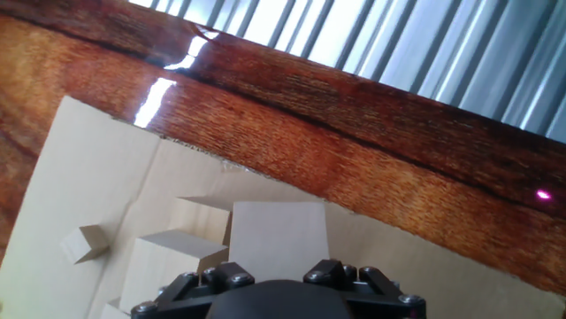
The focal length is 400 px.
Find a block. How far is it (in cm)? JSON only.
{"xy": [85, 243], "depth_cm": 43.7}
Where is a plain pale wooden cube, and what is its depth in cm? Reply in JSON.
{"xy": [172, 252], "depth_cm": 31.5}
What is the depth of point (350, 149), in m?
0.411
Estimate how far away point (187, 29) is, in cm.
47.0
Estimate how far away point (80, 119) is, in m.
0.490
